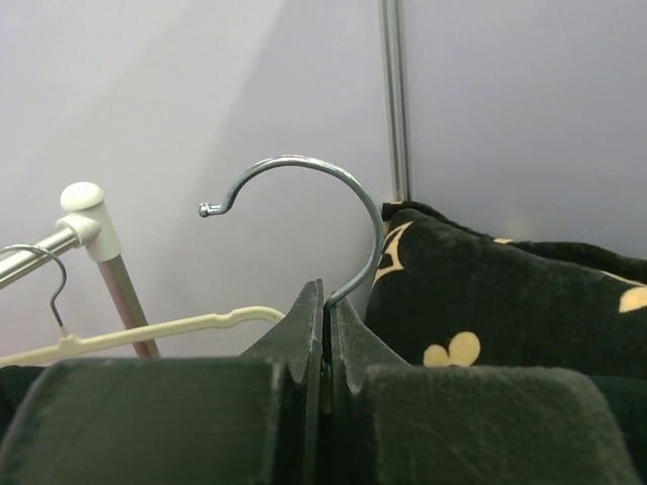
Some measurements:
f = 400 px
the surface at (466, 66) range from camera: 63.4 centimeters.
deeper object, the surface at (412, 274) vs the surface at (592, 463): The surface at (412, 274).
the surface at (581, 313) distance from the surface at (246, 150): 49.8 centimeters.
the surface at (376, 113) depth value: 73.7 centimeters.
farther from lens, the surface at (581, 313) or the surface at (246, 150): The surface at (246, 150).
depth to the surface at (559, 143): 58.6 centimeters.
